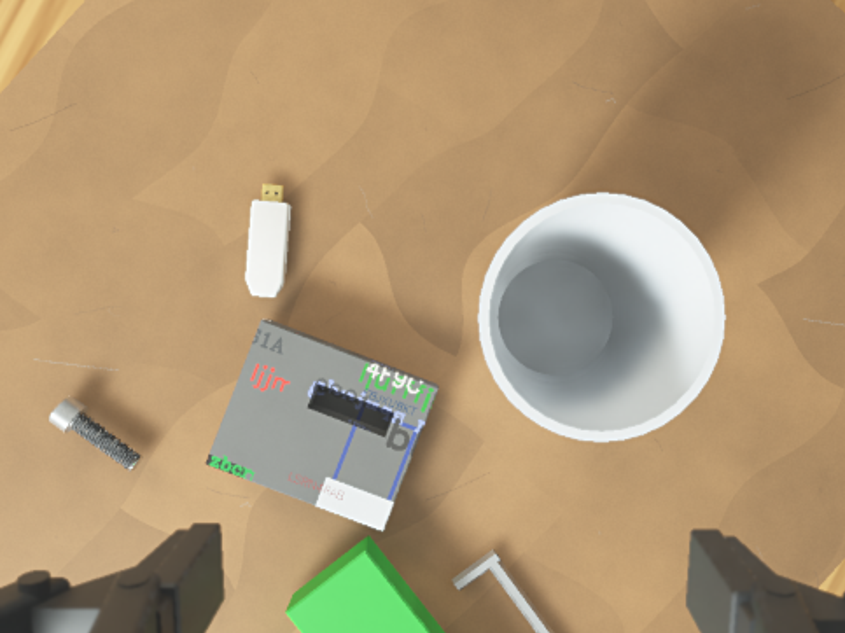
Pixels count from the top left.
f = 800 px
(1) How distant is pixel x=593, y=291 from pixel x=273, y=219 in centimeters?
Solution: 13 centimetres
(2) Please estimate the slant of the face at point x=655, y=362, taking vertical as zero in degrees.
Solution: 8 degrees
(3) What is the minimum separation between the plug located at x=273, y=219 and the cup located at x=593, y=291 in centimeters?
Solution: 8 centimetres
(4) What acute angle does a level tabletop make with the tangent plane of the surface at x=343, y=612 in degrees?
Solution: 0 degrees
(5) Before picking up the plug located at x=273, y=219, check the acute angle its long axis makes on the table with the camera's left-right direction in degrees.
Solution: 85 degrees
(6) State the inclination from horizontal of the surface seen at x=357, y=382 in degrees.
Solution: 0 degrees
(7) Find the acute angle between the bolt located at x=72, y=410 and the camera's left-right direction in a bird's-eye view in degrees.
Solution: 37 degrees
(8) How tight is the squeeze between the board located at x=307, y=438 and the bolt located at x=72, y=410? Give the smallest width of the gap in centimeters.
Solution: 3 centimetres
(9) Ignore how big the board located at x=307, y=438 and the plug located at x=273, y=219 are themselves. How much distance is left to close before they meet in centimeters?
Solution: 1 centimetre
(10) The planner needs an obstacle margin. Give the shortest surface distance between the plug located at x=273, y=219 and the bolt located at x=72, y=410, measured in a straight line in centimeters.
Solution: 7 centimetres
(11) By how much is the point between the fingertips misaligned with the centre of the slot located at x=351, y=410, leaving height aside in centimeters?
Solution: 3 centimetres
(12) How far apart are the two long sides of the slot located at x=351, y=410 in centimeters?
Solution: 1 centimetre
